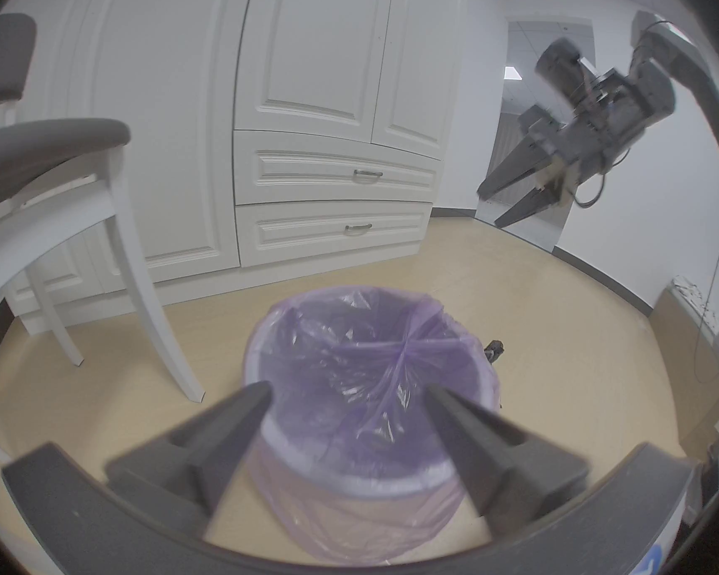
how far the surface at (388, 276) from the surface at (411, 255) About 26.8 cm, straight-line.
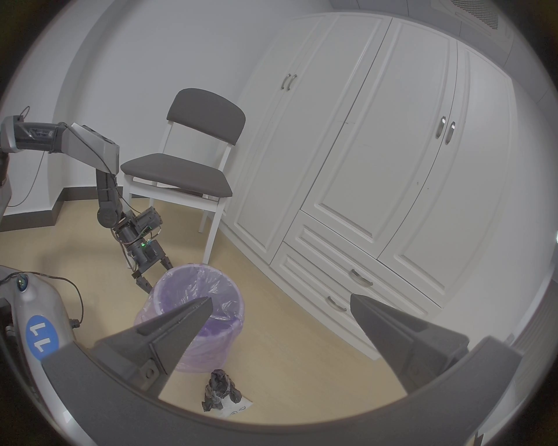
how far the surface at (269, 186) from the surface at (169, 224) About 68.8 cm, straight-line.
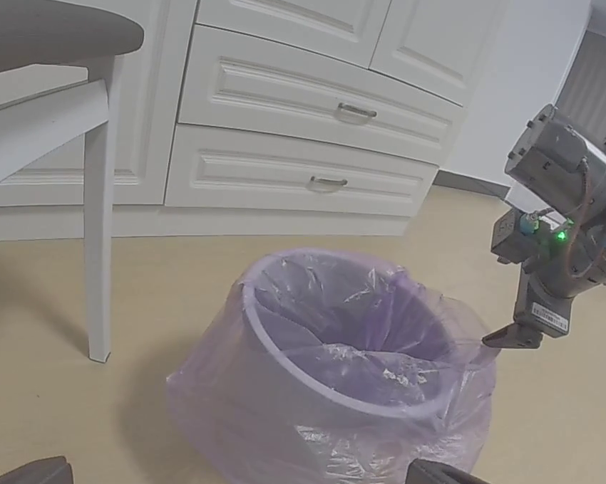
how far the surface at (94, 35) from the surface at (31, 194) About 53.2 cm, straight-line.
